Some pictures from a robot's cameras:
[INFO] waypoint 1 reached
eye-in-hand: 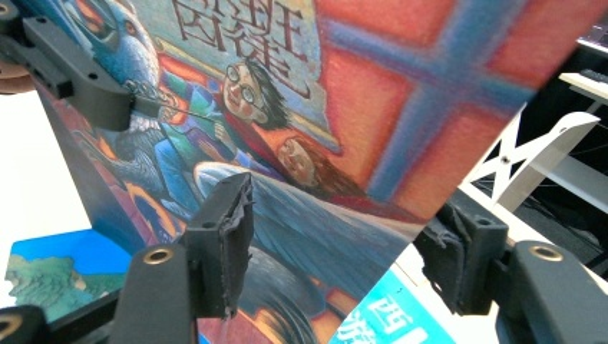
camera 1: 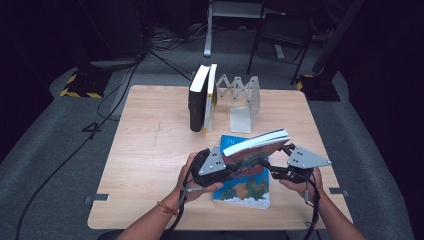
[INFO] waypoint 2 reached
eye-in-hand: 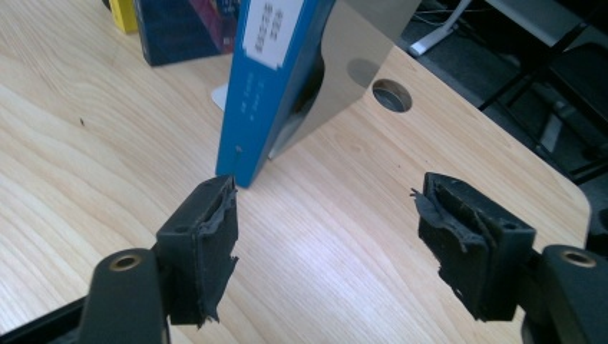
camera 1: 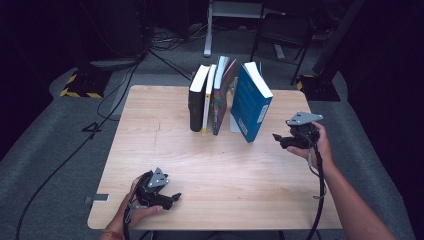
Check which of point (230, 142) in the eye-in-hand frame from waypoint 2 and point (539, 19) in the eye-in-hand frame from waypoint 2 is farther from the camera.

Out of point (230, 142) in the eye-in-hand frame from waypoint 2 and point (539, 19) in the eye-in-hand frame from waypoint 2, the one further from the camera is point (539, 19) in the eye-in-hand frame from waypoint 2.

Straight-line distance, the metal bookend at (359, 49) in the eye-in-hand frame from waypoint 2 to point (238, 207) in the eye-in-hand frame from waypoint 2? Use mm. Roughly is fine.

The distance separating the metal bookend at (359, 49) in the eye-in-hand frame from waypoint 2 and point (238, 207) in the eye-in-hand frame from waypoint 2 is roughly 143 mm.

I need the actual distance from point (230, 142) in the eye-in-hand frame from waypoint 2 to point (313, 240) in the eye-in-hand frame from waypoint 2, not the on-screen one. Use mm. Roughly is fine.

The real-world distance between point (230, 142) in the eye-in-hand frame from waypoint 2 and point (313, 240) in the eye-in-hand frame from waypoint 2 is approximately 97 mm.

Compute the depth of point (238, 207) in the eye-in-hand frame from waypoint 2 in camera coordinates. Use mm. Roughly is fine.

The distance from the camera to point (238, 207) in the eye-in-hand frame from waypoint 2 is 232 mm.

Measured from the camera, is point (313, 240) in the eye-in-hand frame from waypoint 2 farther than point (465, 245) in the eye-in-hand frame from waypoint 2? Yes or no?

Yes

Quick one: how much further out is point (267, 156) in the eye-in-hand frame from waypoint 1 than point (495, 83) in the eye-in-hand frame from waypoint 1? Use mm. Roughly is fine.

Subtracting the depth of point (495, 83) in the eye-in-hand frame from waypoint 1 from that of point (267, 156) in the eye-in-hand frame from waypoint 1 gives 22 mm.

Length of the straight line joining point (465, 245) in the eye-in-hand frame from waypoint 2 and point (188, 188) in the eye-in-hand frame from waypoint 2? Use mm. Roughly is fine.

The direct distance between point (465, 245) in the eye-in-hand frame from waypoint 2 and point (188, 188) in the eye-in-hand frame from waypoint 2 works out to 198 mm.

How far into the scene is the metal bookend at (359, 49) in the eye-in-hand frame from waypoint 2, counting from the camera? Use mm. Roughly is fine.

The metal bookend at (359, 49) in the eye-in-hand frame from waypoint 2 sits 219 mm from the camera.

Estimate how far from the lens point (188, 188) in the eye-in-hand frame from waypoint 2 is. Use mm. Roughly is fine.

From where the picture was taken, point (188, 188) in the eye-in-hand frame from waypoint 2 is about 229 mm away.

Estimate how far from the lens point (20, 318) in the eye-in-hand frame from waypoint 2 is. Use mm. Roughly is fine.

Measured from the camera, point (20, 318) in the eye-in-hand frame from waypoint 2 is 167 mm away.

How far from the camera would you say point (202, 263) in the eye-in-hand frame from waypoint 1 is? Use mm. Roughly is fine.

Point (202, 263) in the eye-in-hand frame from waypoint 1 is at a depth of 67 mm.

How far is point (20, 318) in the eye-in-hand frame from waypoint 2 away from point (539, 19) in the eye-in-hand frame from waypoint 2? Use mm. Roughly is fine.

In the real scene, point (20, 318) in the eye-in-hand frame from waypoint 2 and point (539, 19) in the eye-in-hand frame from waypoint 2 are separated by 1989 mm, point to point.

